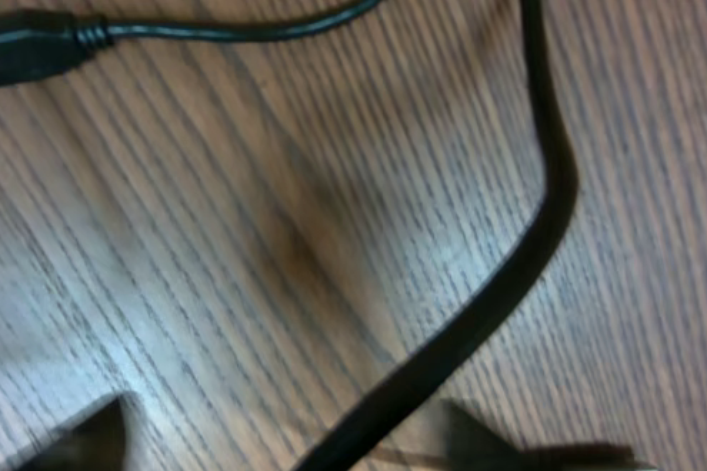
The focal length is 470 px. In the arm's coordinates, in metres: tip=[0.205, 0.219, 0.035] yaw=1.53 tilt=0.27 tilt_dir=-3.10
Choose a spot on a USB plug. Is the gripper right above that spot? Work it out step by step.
USB plug: pixel (13, 47)
Going straight down, the gripper lands at: (293, 339)
Gap right in the image ≈ -0.070 m
Gap up in the image ≈ 0.079 m
Image right, in the arm's axes = (cos(yaw), sin(yaw)) = (cos(1.53), sin(1.53)) = (0.041, 0.999)
Image up, in the arm's axes = (-sin(yaw), cos(yaw)) = (-0.999, 0.041)
Move = gap right × image right + gap up × image up = -0.070 × (0.041, 0.999) + 0.079 × (-0.999, 0.041) = (-0.082, -0.067) m
New position = tip + move = (0.205, 0.219) + (-0.082, -0.067) = (0.123, 0.152) m
Length of the move = √((-0.082)² + (-0.067)²) = 0.106 m
Lined up (within 0.02 m)? 0.106 ≥ 0.02, so no
